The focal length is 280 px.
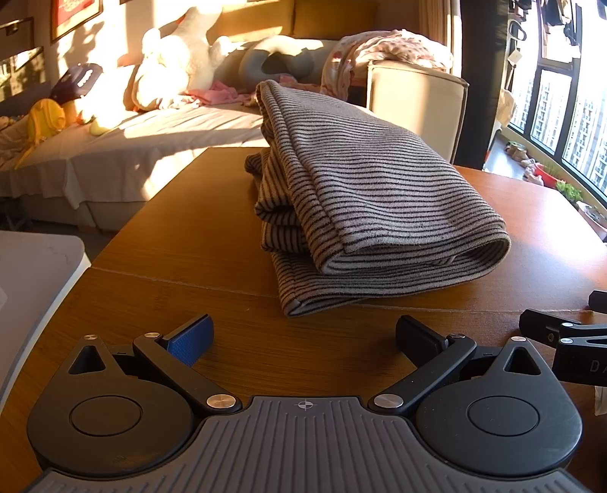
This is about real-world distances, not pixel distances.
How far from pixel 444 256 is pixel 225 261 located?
5.88 inches

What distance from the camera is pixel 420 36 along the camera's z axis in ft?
1.804

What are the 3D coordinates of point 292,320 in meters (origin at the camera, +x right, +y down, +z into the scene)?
(-0.007, 0.041, 0.163)

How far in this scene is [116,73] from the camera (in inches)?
45.34

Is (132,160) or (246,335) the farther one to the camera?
(132,160)

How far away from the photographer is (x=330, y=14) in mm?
986

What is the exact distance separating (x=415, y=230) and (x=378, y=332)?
0.204 feet

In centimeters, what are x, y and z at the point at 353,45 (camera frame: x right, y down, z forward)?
(12.6, -51.8, 57.4)

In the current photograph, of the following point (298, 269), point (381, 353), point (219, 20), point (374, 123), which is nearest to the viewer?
point (381, 353)

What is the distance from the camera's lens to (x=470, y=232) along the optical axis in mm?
159

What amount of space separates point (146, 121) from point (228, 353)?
1044 millimetres

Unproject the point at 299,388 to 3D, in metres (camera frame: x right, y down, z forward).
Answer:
(-0.002, 0.068, 0.130)

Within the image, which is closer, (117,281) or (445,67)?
(117,281)

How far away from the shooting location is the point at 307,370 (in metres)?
0.137

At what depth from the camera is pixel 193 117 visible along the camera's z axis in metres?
0.828

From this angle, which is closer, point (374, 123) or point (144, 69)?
point (374, 123)

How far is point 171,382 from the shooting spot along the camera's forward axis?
6.7 centimetres

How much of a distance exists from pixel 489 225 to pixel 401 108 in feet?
1.725

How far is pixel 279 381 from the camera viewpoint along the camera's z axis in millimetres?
132

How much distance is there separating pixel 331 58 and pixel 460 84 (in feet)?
1.080

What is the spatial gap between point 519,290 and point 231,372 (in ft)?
0.705

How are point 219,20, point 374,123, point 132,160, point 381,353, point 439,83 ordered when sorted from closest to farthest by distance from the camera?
point 381,353 < point 374,123 < point 439,83 < point 132,160 < point 219,20

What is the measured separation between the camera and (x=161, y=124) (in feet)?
2.654
